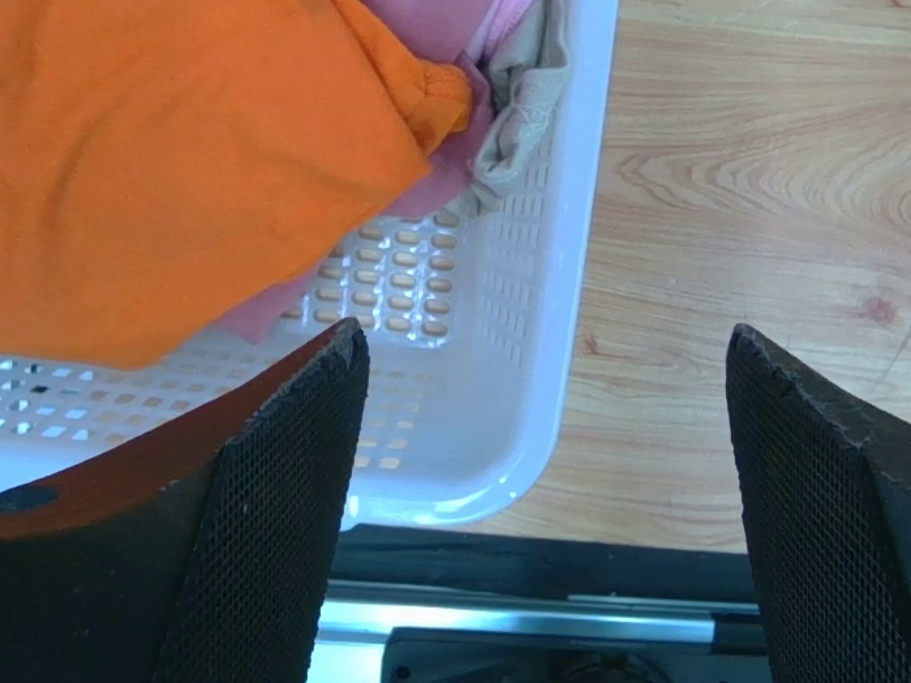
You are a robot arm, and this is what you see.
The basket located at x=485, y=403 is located 16 cm from the end effector's fingertips.
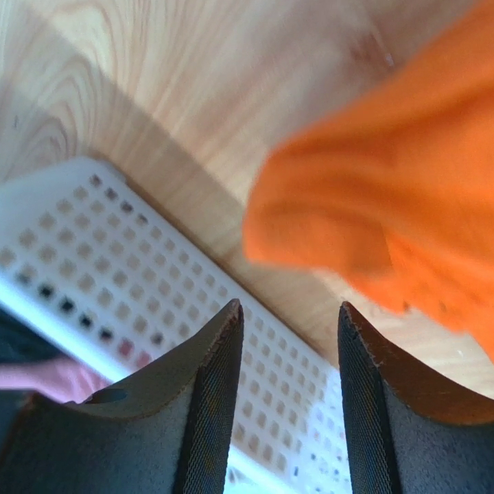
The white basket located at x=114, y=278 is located 11 cm from the end effector's fingertips.
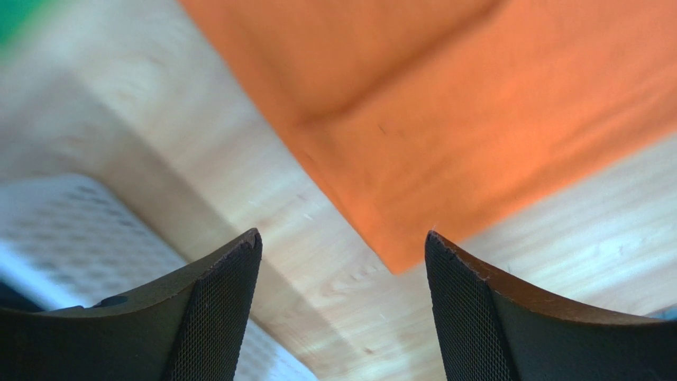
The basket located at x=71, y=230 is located 16 cm from the end effector's fingertips.
